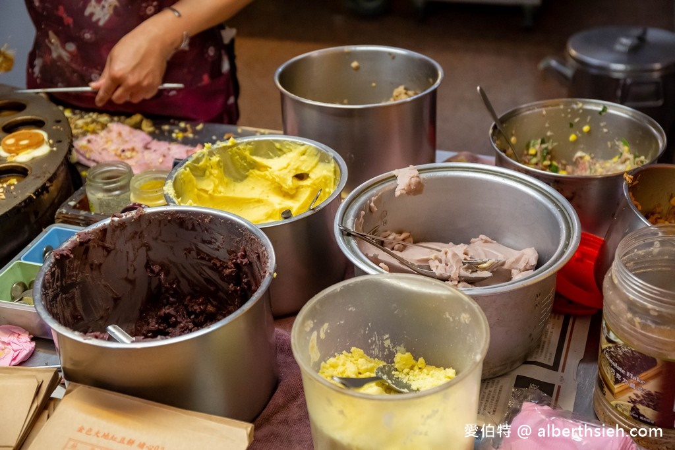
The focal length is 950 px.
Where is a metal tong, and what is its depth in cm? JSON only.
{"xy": [413, 265], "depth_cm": 96.9}
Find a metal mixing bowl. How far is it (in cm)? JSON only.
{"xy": [467, 219], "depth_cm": 106.1}
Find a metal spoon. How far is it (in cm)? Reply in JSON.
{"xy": [378, 376], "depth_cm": 83.7}
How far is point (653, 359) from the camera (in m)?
0.810
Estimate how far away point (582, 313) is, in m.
1.004
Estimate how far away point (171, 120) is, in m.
1.410
